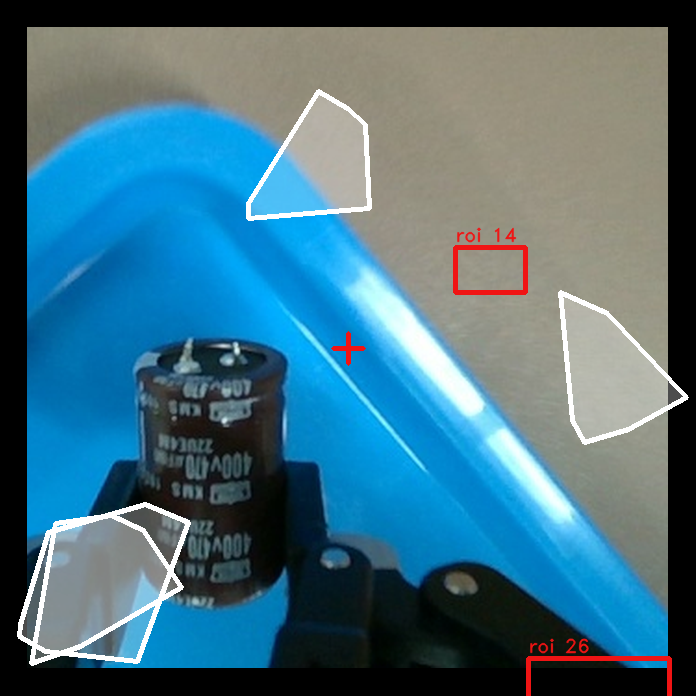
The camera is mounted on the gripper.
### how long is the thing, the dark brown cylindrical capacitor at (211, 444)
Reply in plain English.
2.1 inches end to end.

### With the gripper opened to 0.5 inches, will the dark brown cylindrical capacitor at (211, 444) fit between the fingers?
No

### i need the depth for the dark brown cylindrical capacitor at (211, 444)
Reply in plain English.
5.3 inches.

